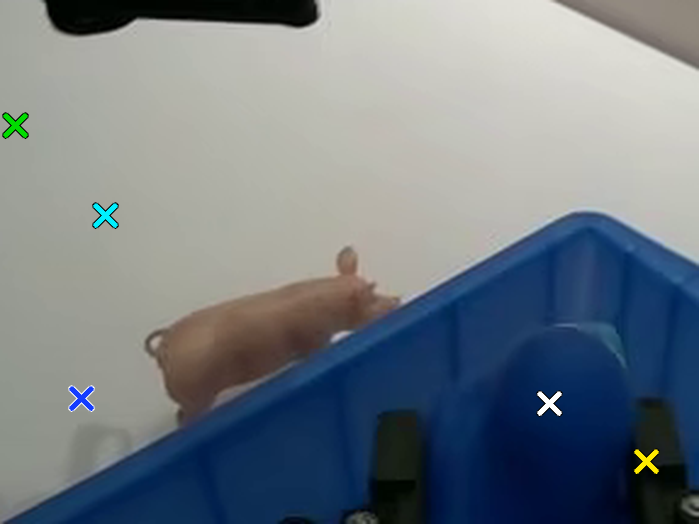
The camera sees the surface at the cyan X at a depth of 51.0 cm.
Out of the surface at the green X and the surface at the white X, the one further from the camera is the surface at the green X.
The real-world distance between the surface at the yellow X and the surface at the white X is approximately 1.8 cm.
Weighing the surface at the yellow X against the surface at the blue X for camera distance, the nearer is the surface at the yellow X.
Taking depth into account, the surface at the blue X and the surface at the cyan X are 12.6 cm apart.
